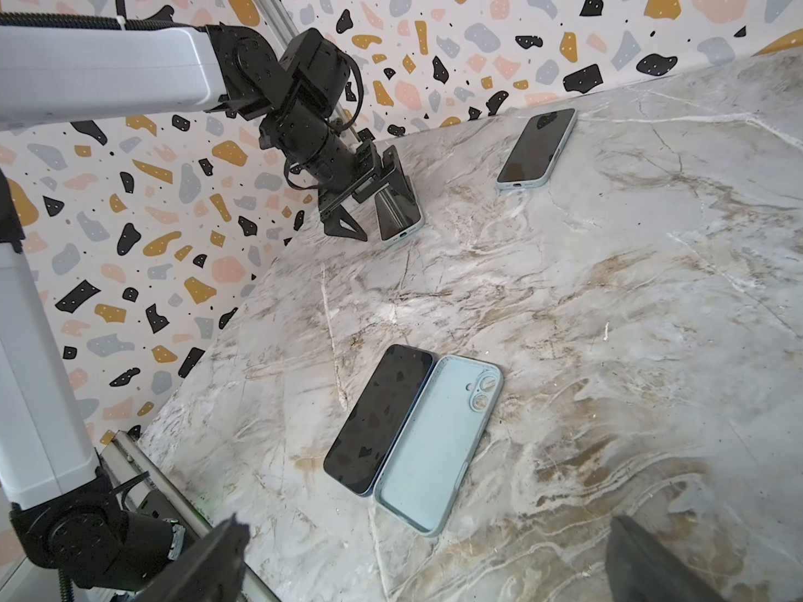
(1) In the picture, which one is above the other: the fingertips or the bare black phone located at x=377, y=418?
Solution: the bare black phone located at x=377, y=418
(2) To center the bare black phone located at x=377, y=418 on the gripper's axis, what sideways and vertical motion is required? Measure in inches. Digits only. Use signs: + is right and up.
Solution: (-1.8, -6.4)
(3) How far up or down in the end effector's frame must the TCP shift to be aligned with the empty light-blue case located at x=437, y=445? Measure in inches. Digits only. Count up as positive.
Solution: -6.1
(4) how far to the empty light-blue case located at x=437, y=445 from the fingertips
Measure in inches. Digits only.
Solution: 9.7
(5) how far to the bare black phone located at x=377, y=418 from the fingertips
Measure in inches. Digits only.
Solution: 11.5
